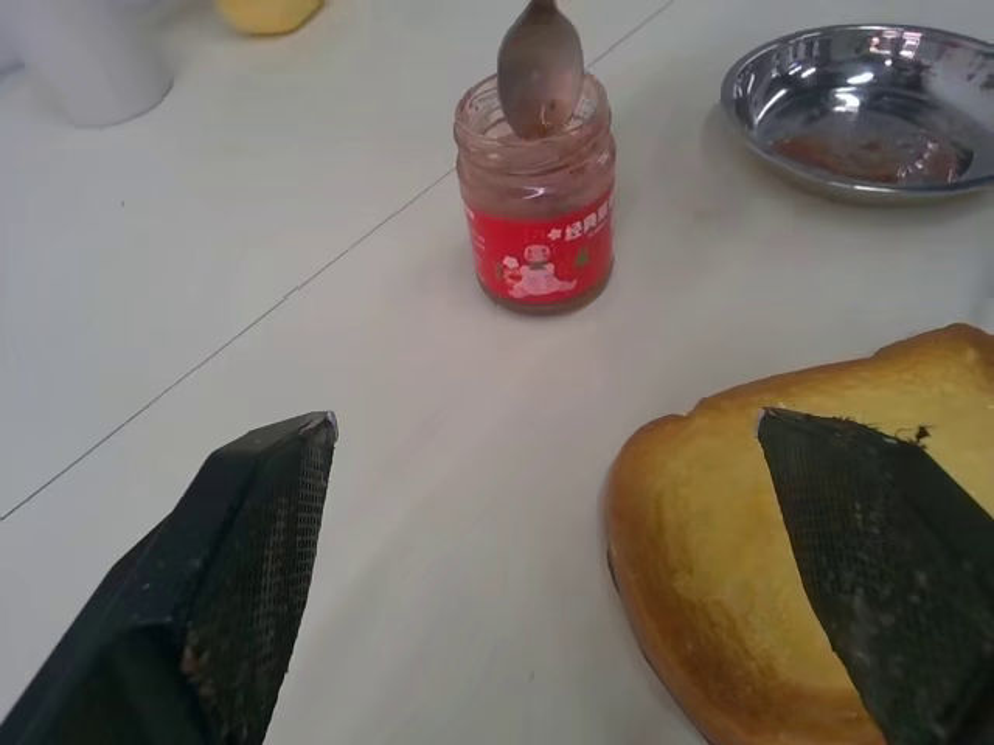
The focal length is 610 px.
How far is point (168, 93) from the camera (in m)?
0.417
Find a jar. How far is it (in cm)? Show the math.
Pixel: (536, 194)
Edges: (461, 195), (612, 193)
Size in pixels = √((612 - 461)² + (195 - 193)²) = 151 px
Actual size ≈ 5.3 cm
Distance from the camera = focal length × actual size / size in pixels = 610 × 5.3 / 151 = 21.4 cm
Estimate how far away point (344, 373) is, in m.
0.245
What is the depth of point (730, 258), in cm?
25.6
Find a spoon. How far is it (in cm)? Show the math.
Pixel: (539, 58)
Edges: (497, 69), (583, 69)
Size in pixels = 583 - 497 = 86 px
Actual size ≈ 2.8 cm
Distance from the camera = focal length × actual size / size in pixels = 610 × 2.8 / 86 = 19.9 cm
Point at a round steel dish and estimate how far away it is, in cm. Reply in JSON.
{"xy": [861, 112], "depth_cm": 30.4}
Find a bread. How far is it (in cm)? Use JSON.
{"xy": [722, 620], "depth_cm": 15.3}
